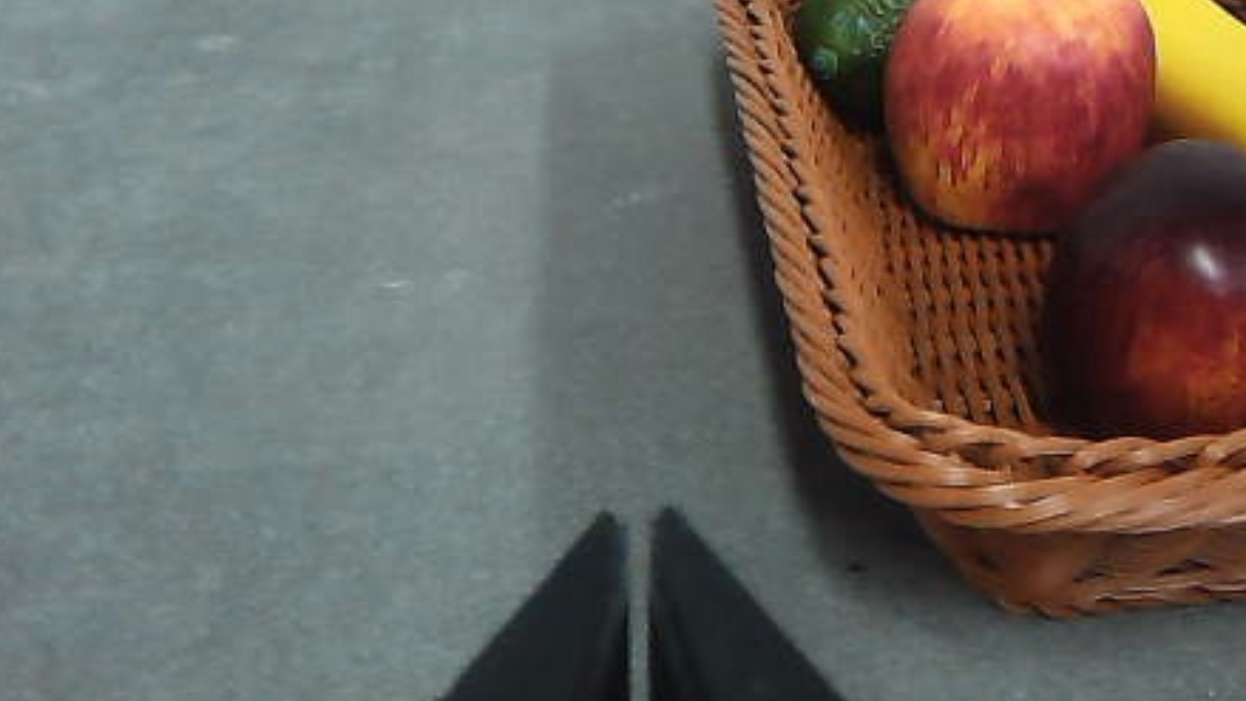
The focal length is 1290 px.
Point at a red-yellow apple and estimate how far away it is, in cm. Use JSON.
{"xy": [1020, 75], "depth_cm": 31.9}
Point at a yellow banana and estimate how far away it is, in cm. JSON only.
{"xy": [1227, 83], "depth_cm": 34.7}
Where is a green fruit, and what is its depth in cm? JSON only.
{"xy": [850, 18], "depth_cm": 38.5}
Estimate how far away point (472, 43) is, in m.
0.510
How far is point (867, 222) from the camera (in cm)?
35.8
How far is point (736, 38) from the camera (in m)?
0.361
